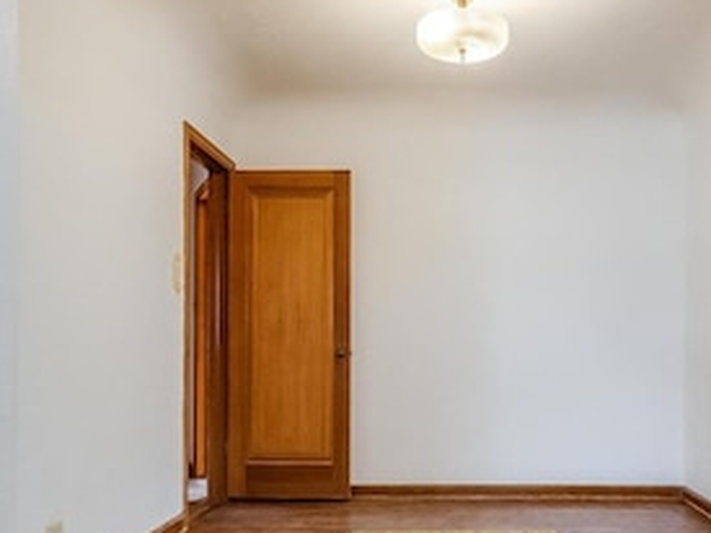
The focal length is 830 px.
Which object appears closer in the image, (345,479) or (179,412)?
(179,412)

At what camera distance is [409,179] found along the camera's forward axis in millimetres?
5730

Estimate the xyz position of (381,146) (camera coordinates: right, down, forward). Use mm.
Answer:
(201, -813, 5760)

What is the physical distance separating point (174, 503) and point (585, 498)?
103 inches

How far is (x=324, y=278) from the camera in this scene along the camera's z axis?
568 cm

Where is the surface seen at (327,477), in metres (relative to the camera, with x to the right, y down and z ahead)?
(-0.17, 1.40, 5.52)

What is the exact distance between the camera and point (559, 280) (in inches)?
219

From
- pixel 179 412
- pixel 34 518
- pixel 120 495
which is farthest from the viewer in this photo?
pixel 179 412

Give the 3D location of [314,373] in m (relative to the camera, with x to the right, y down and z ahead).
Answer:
(-0.25, 0.72, 5.62)

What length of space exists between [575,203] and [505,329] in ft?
3.24

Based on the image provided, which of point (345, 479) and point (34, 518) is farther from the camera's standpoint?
point (345, 479)

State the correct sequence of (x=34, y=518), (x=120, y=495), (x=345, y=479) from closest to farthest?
1. (x=34, y=518)
2. (x=120, y=495)
3. (x=345, y=479)

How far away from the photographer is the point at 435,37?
366 centimetres

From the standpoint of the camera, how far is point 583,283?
554cm

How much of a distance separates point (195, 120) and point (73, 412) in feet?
6.74

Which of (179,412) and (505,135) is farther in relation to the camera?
(505,135)

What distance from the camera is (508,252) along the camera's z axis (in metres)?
5.63

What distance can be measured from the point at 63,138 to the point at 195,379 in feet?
11.2

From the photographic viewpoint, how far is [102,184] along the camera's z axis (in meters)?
3.72

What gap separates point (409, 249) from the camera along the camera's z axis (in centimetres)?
572

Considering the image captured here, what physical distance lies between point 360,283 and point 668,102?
2397mm

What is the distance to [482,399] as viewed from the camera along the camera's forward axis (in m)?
5.58

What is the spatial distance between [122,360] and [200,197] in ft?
10.0
